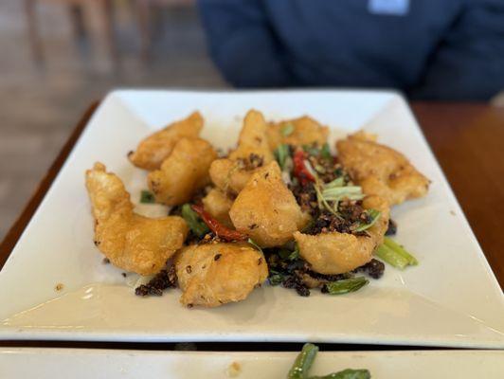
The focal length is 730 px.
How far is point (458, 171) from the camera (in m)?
0.580
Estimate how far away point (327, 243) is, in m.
0.443
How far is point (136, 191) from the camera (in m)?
0.541
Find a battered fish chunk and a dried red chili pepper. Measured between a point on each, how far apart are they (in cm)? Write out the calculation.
Battered fish chunk: at (130, 226), depth ≈ 47.4 cm
Dried red chili pepper: at (219, 226), depth ≈ 47.0 cm
Gap across the image ≈ 5.8 cm
Depth gap = 47.4 - 47.0 = 0.4 cm
Total distance = sqrt(gap across the image^2 + depth gap^2) = sqrt(5.8^2 + 0.4^2) = 5.8 cm
